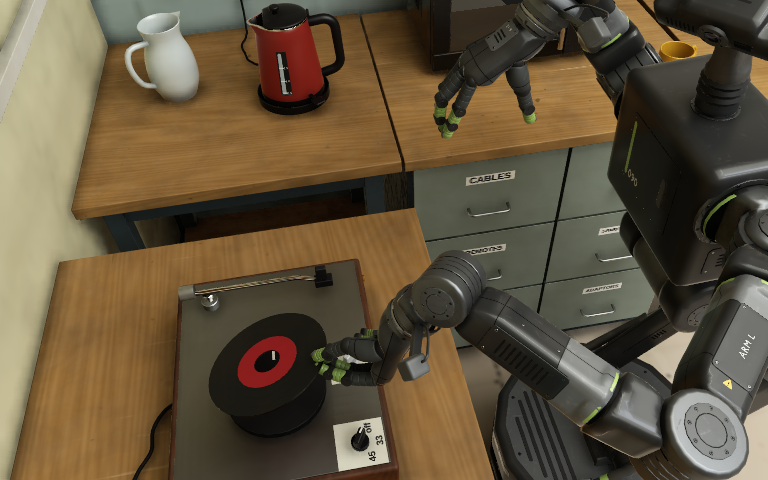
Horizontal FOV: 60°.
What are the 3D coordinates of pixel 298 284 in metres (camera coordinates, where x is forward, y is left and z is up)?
(1.145, 0.147, -0.077)

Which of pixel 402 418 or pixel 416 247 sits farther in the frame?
pixel 416 247

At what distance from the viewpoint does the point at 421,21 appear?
1751mm

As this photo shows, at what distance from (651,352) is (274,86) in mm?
1449

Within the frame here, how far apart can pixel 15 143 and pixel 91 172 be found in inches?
11.56

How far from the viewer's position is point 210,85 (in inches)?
68.49

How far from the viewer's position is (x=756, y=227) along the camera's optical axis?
0.863 meters

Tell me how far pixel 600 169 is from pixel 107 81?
51.30 inches

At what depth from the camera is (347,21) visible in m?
1.935

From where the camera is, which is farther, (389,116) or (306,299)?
(389,116)

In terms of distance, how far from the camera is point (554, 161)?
1585 millimetres

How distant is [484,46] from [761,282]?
0.447m

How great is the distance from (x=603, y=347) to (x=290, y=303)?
3.091 feet

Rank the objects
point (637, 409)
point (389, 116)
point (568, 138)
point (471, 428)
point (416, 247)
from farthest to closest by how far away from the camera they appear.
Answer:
1. point (389, 116)
2. point (568, 138)
3. point (416, 247)
4. point (471, 428)
5. point (637, 409)

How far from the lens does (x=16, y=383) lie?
1.092m

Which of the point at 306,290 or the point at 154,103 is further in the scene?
the point at 154,103

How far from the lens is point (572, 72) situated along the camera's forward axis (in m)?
1.701

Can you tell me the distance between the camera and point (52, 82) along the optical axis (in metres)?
1.451

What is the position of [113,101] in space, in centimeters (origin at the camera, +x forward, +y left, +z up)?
(171.0, 69.6, 35.6)

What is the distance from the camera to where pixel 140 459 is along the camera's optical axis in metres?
1.033

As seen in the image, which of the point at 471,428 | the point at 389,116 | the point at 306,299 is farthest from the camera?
the point at 389,116

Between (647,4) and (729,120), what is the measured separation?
1.111 metres

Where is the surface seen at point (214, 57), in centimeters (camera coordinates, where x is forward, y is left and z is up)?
(183.4, 46.8, 50.4)
